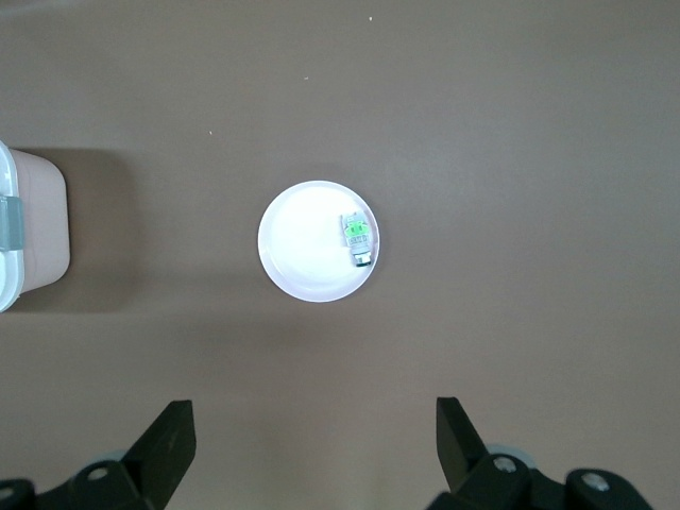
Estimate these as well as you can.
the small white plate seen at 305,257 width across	184 millimetres
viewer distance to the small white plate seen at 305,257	637 millimetres
